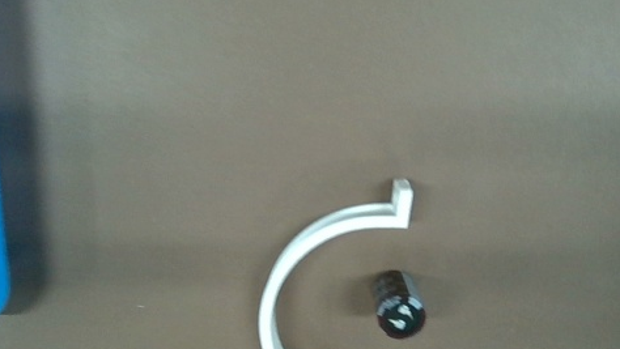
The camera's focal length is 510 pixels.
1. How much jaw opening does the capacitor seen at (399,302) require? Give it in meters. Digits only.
0.028
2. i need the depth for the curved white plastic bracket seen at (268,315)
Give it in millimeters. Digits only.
338
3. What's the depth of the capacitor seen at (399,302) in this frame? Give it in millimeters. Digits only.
309
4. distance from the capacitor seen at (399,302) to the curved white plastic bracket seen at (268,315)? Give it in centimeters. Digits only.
8.8
